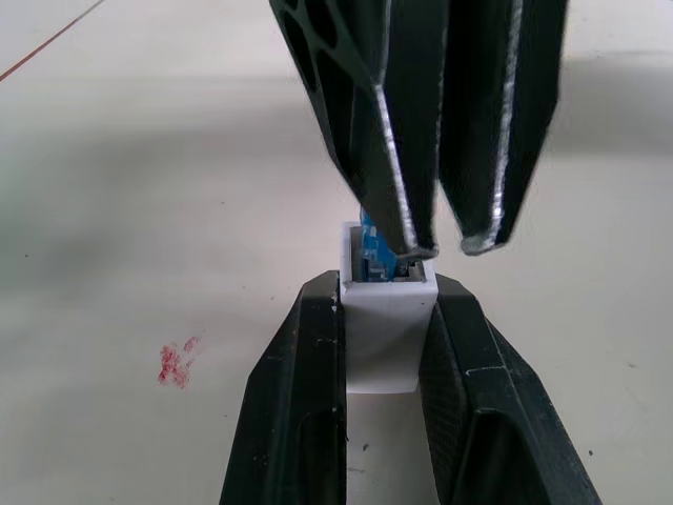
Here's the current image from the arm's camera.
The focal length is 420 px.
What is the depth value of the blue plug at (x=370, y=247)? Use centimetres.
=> It's roughly 8.2 centimetres from the lens.
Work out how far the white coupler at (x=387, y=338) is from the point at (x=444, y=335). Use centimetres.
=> Roughly 1.5 centimetres in a straight line.
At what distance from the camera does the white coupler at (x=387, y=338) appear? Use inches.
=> Around 3.2 inches.
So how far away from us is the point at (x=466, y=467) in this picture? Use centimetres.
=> The camera is 6.3 centimetres from the point at (x=466, y=467).
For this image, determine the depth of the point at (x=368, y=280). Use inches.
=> I'd estimate 3.2 inches.
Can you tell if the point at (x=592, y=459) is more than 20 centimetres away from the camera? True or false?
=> false
